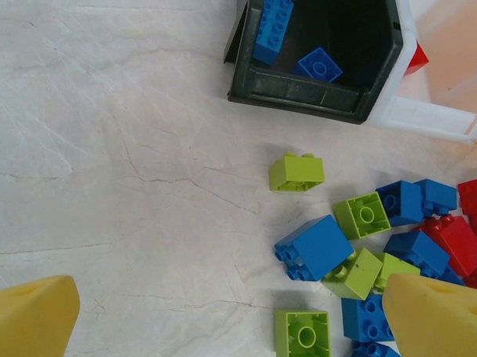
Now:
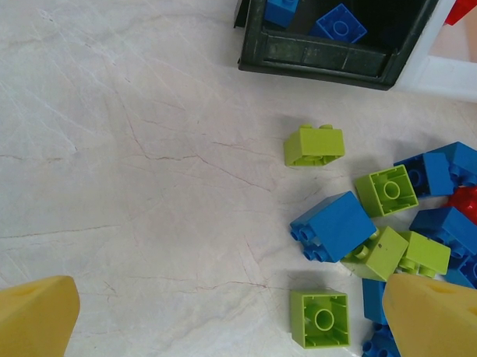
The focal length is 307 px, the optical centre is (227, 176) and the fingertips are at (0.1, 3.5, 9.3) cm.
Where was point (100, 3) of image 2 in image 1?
[102, 35]
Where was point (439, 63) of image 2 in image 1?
[404, 103]
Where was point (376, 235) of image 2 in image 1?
[353, 256]
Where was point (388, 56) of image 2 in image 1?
[360, 94]
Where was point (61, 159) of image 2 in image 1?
[58, 179]
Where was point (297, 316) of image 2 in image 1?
[281, 333]
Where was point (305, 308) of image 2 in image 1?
[288, 325]
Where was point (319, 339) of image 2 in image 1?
out of view
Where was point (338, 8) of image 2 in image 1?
[317, 51]
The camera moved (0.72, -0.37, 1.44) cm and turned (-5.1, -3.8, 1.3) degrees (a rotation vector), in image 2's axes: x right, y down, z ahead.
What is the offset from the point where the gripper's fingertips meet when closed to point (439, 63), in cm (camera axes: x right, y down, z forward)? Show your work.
Same point in image 1: (404, 103)
Lens distortion: small
With the camera's turn undone = (404, 103) rotated by (5.1, 3.8, -1.3) degrees = (435, 65)
Shift in x = 435 − 439 = -4 px, too small to triangulate
Depth ≈ 22.3 cm
Right of the camera ≈ 15.6 cm
Down from the camera ≈ -8.3 cm
From the fingertips = (right, down, depth) − fingertips = (15.6, -8.3, 22.3) − (0.1, 3.5, 9.3) = (15.5, -11.8, 13.0) cm
Between the fingers? no
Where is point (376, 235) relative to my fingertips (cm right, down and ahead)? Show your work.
Same point in image 1: (353, 256)
Lens distortion: small, but the parallax is too slight for a reliable depth
Depth ≈ 20.4 cm
Right of the camera = (x − centre x) × depth ÷ focal length = (376 − 227) × 20.4 ÷ 307 = 9.9 cm
Down from the camera = (y − centre y) × depth ÷ focal length = (235 − 176) × 20.4 ÷ 307 = 3.9 cm
From the fingertips = (right, down, depth) − fingertips = (9.9, 3.9, 20.4) − (0.1, 3.5, 9.3) = (9.8, 0.4, 11.1) cm
Between the fingers? no
